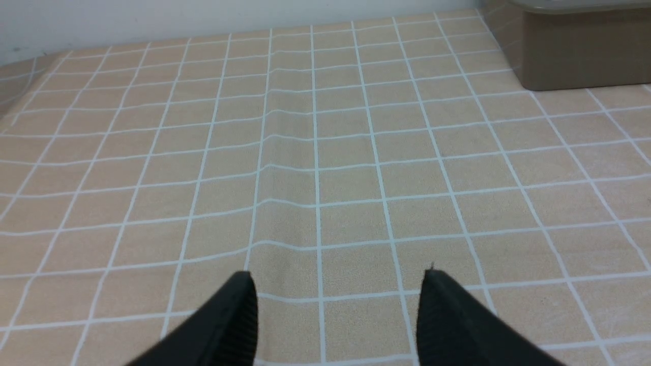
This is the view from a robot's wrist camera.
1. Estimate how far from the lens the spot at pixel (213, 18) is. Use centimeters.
54.0
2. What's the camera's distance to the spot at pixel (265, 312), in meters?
0.260
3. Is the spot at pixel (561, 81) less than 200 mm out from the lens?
No
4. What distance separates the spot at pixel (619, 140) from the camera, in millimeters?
345
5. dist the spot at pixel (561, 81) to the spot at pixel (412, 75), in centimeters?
12.8
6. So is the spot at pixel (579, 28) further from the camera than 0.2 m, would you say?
Yes
